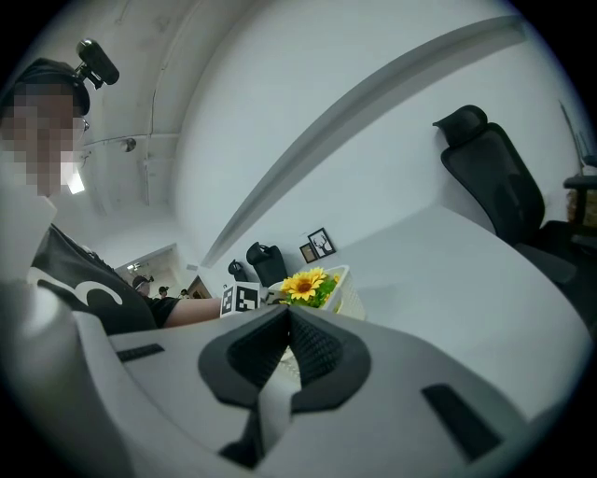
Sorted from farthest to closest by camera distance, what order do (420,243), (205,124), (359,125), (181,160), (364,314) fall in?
1. (181,160)
2. (205,124)
3. (359,125)
4. (420,243)
5. (364,314)

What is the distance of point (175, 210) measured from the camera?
78.34 inches

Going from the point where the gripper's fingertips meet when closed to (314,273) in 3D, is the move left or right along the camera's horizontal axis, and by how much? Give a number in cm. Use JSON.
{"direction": "right", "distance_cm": 5.7}

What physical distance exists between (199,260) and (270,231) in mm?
1687

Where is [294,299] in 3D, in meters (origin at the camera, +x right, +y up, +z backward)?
(-0.002, -0.145, -0.314)

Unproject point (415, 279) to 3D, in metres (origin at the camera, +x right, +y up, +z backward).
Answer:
(0.305, -0.108, -0.286)

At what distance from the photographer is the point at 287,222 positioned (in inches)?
42.03

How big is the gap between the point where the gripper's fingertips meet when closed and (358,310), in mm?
246

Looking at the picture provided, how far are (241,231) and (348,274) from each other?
1.314 meters

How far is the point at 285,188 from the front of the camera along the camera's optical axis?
38.05 inches

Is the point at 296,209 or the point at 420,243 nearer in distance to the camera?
the point at 420,243

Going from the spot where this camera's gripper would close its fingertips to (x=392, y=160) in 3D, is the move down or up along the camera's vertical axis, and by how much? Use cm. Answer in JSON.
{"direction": "up", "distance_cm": 45.2}

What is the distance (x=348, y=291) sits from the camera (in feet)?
0.848

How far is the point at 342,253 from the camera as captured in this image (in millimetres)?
825

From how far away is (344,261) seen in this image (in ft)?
2.292

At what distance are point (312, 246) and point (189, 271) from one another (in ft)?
8.332

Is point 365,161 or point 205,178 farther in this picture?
point 205,178

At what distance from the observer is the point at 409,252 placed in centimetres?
39.5

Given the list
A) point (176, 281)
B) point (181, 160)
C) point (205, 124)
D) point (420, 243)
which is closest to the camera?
point (420, 243)

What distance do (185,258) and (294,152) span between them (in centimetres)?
253.9

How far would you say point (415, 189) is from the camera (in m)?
0.587

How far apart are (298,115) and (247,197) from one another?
647 millimetres

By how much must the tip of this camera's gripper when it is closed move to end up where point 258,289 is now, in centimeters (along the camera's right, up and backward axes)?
(-6.9, -5.8, -17.6)

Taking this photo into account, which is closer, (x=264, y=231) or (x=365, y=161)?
(x=365, y=161)

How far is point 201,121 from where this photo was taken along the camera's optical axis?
39.11 inches

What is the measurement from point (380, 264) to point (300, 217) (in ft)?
2.110

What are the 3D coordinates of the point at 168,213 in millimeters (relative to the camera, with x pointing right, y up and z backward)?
(-2407, 452, -2132)
